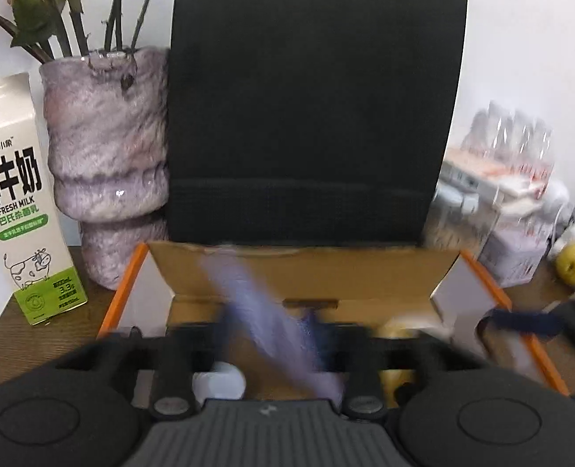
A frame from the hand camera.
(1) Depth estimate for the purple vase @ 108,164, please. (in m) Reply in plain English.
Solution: That's 0.233 metres.
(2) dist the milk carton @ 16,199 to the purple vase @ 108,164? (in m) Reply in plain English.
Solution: Close to 0.089 metres.
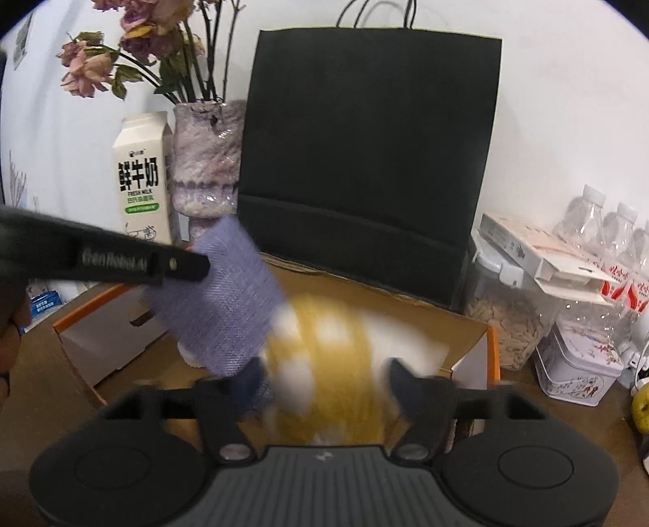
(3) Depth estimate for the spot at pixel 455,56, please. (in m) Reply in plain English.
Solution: That's 0.174 metres.
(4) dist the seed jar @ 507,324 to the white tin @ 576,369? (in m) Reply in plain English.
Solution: Close to 0.101 metres.
